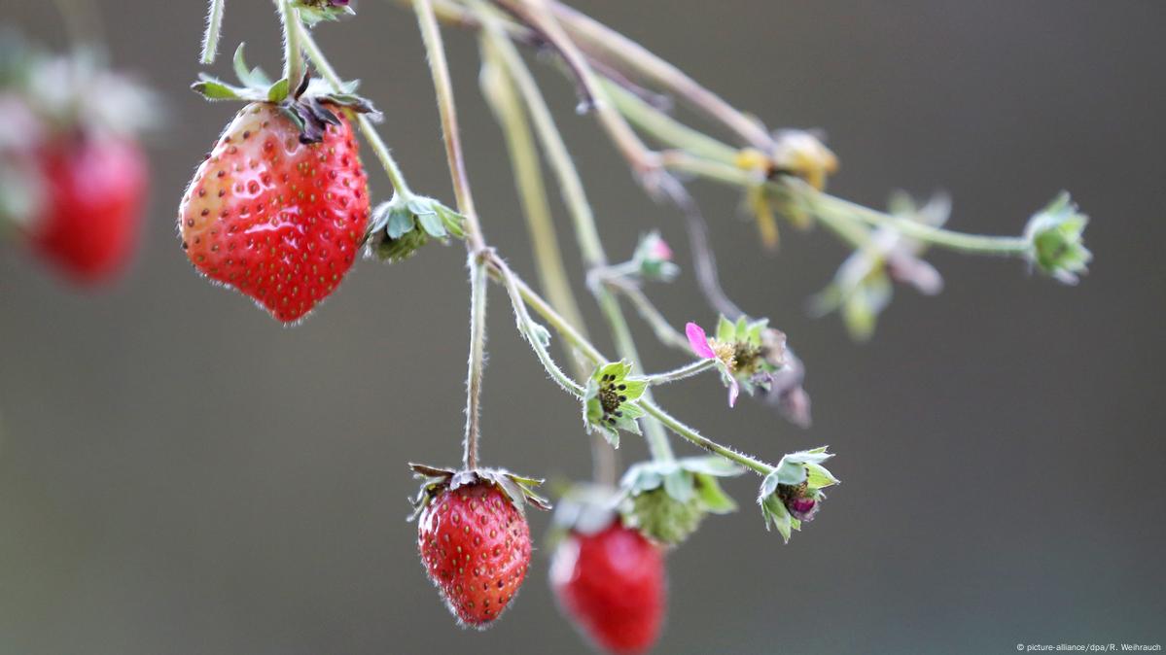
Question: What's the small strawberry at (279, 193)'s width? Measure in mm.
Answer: 24 mm.

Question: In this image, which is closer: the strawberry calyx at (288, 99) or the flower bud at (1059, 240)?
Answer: The strawberry calyx.

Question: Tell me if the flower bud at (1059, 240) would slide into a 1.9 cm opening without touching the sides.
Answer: Yep.

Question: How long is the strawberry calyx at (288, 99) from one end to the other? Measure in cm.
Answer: 2.4 cm.

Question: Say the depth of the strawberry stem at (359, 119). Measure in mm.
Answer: 206 mm.

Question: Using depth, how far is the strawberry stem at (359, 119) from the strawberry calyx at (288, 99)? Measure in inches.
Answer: 0.5 in.

